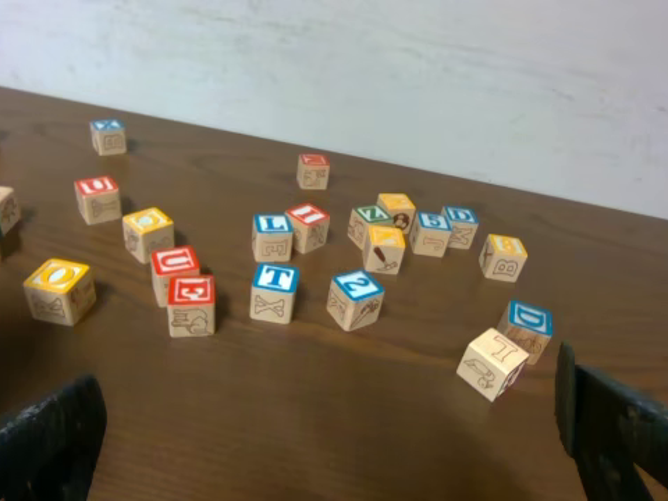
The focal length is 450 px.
How much is the width of the pale block near (491, 362) (metres)? -> Somewhere near 0.037 meters.
Depth estimate for the pale block near (491, 362), please. In metres, please. -> 0.291 meters, roughly.
